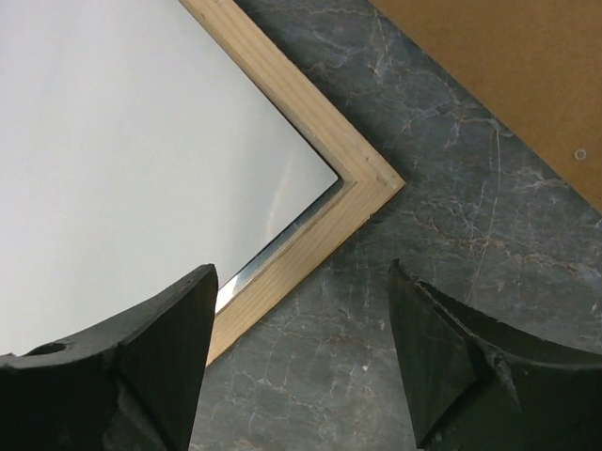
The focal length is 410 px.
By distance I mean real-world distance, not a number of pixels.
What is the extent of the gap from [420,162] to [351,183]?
35 mm

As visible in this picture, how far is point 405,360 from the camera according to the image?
12.2 cm

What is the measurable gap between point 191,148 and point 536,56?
164 mm

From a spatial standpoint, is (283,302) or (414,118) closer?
(414,118)

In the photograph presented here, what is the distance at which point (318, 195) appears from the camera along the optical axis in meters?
0.193

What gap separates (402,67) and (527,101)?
5.6cm

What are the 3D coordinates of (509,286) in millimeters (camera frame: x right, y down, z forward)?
(95, 28, 184)

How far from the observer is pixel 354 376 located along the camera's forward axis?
205 millimetres

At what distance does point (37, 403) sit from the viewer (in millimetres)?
51

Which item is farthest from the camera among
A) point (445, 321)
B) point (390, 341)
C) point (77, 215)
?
point (77, 215)

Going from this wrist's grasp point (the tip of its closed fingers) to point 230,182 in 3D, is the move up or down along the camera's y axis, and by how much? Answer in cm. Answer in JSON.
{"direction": "up", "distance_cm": 3.9}

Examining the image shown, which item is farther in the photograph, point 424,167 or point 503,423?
point 424,167

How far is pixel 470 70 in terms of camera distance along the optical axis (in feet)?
0.578

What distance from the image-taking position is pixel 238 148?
0.204 metres

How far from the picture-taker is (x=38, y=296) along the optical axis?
0.240 metres

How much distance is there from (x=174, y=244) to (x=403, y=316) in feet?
0.446

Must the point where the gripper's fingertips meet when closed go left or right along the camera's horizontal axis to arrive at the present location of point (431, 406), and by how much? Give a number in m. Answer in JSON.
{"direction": "right", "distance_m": 0.031}

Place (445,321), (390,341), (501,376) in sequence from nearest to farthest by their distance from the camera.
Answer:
(501,376) < (445,321) < (390,341)

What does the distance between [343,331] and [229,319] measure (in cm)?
5.7

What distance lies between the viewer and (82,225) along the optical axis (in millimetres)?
228

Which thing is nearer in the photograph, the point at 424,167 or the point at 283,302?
the point at 424,167

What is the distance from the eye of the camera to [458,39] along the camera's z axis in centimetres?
17.6

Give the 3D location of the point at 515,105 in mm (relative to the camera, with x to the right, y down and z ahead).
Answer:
(93, -52, 173)

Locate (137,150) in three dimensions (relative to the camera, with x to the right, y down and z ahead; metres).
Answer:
(-0.086, -0.040, 0.216)

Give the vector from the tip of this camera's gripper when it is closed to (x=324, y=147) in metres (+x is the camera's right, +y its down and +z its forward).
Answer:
(0.011, -0.054, 0.039)

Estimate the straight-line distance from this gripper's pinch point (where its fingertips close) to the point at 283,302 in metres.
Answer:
0.065

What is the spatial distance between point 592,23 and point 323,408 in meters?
0.213
